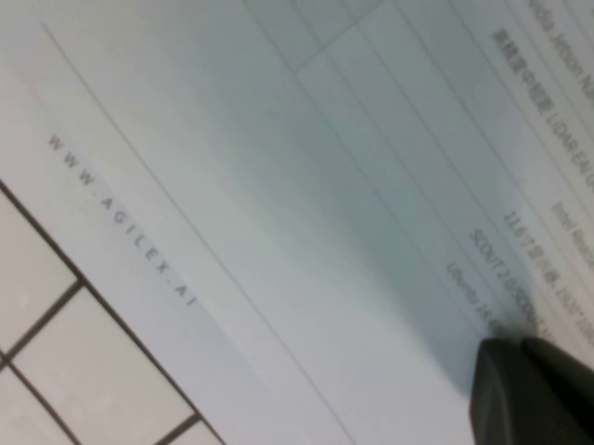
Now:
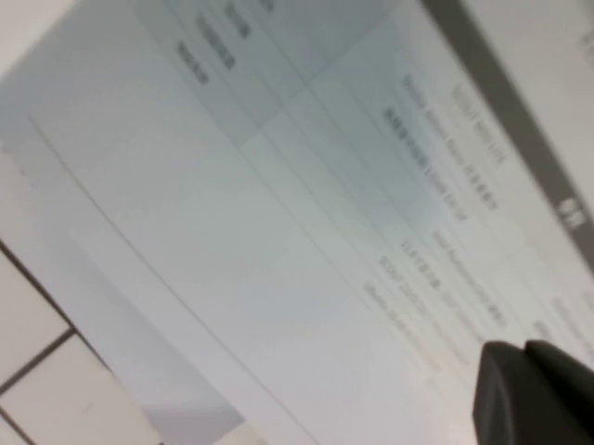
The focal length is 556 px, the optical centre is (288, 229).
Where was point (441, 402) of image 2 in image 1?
out of view
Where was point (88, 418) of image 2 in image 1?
out of view
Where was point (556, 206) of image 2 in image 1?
out of view
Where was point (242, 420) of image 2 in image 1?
out of view
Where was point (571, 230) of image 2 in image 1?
out of view
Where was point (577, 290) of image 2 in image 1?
out of view
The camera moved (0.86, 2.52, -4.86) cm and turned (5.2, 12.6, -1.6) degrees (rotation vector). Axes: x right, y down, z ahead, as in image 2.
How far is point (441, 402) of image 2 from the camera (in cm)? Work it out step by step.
Same point in image 1: out of view, so can't triangulate
Estimated depth ≈ 16.9 cm
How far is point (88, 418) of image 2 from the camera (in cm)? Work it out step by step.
Same point in image 1: out of view, so can't triangulate
Estimated depth ≈ 18.3 cm
